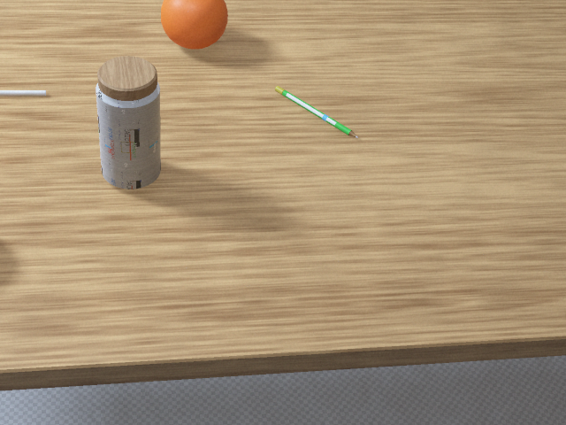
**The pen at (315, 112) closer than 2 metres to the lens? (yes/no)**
yes

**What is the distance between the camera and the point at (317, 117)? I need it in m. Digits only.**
1.072

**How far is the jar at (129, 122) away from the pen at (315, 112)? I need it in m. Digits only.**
0.262

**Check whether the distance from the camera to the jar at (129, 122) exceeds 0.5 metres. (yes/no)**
yes

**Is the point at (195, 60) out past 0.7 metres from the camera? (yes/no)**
yes

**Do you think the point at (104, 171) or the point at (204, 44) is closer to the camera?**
point at (104, 171)

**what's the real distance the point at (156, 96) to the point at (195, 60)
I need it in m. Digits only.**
0.252

